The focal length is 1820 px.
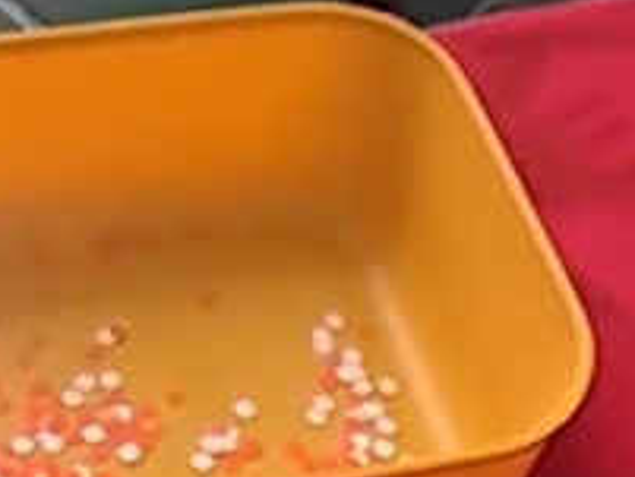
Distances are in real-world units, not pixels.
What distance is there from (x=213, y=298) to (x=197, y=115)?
4.7 centimetres

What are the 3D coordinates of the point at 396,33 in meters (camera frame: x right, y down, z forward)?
(0.019, -0.051, 0.460)

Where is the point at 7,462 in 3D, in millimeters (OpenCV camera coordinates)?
(-72, 52, 420)

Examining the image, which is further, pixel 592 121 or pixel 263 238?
pixel 592 121

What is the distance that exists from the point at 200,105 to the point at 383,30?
50 mm

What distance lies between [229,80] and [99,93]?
1.31 inches

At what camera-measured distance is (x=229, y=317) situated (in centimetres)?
45.9

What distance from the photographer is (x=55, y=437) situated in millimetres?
427

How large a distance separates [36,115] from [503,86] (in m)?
0.147

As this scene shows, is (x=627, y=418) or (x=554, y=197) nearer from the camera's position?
(x=627, y=418)

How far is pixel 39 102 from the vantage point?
0.453m

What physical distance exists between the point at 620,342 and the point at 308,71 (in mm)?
104

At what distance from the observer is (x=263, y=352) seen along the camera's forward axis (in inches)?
17.78

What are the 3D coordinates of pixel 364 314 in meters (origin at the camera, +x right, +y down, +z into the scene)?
(0.012, 0.019, 0.463)

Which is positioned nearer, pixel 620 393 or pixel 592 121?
pixel 620 393

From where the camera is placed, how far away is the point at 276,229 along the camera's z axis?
47.7 centimetres

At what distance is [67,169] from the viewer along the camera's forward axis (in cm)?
46.6

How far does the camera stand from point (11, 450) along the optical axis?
1.382 ft

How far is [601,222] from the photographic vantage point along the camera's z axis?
499 mm

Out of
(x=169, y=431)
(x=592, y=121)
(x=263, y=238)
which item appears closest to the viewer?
(x=169, y=431)

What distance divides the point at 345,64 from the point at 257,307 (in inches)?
2.56

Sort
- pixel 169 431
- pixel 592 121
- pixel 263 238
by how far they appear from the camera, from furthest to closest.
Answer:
pixel 592 121 > pixel 263 238 > pixel 169 431

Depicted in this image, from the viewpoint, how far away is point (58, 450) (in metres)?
0.426
